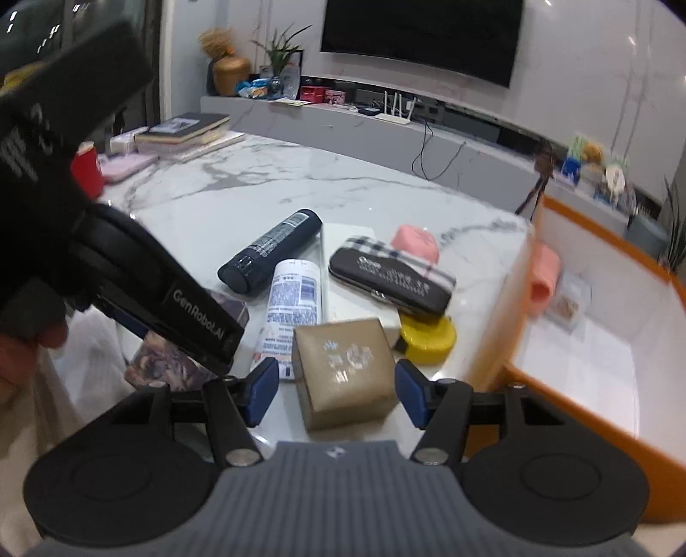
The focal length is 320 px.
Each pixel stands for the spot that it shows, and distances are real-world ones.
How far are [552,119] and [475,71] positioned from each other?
0.517 m

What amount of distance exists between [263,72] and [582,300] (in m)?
2.536

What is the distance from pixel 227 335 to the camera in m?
0.131

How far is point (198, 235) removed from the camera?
36.4 centimetres

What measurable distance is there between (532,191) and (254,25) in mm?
2322

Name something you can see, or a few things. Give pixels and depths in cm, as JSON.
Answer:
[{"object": "round yellow tape measure", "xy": [429, 341], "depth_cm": 24.4}, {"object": "matte gold cardboard cube box", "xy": [347, 373], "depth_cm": 18.2}, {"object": "orange-walled open box", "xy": [600, 343], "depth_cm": 28.7}]

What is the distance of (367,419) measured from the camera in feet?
0.658

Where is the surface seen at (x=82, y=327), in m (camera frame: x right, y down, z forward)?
(-0.219, 0.033, 0.211)

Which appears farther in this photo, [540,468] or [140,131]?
[140,131]

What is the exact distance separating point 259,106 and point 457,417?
7.809ft

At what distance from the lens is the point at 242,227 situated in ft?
1.264

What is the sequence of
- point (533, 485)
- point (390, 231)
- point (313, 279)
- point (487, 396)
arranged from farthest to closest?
point (390, 231), point (313, 279), point (487, 396), point (533, 485)

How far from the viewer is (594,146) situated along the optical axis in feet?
4.025

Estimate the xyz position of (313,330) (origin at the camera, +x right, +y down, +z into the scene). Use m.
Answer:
(-0.015, 0.026, 0.199)

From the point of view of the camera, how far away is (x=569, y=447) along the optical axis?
0.164 feet

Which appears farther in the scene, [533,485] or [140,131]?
[140,131]

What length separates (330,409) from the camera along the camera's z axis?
17.1cm

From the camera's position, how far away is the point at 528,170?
138.4 centimetres
